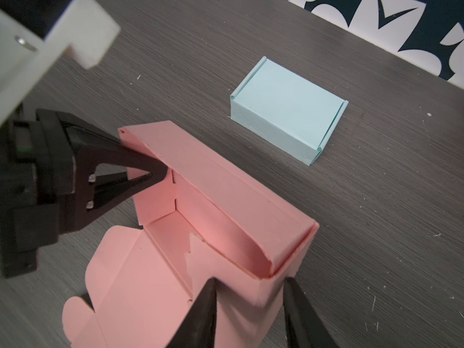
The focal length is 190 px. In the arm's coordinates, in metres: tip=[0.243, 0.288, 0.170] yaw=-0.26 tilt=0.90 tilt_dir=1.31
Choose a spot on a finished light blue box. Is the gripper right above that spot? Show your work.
Finished light blue box: pixel (280, 105)
Spot straight below the gripper: (249, 287)
Offset right in the picture ~ 0.047 m
Offset up in the picture ~ 0.217 m
Picture right, in the arm's axes = (cos(yaw), sin(yaw)) = (cos(-0.26), sin(-0.26)) = (0.966, -0.257)
Picture up, in the arm's axes = (-sin(yaw), cos(yaw)) = (0.257, 0.966)
Move = offset right * picture right + offset up * picture up = 0.047 * (0.966, -0.257) + 0.217 * (0.257, 0.966) = (0.101, 0.198) m
Goal = tip + move = (0.243, 0.288) + (0.101, 0.198) = (0.344, 0.486) m
Distance to move = sqrt(0.101**2 + 0.198**2) = 0.222 m
Lined up (within 0.02 m)? 0.222 >= 0.02, so no
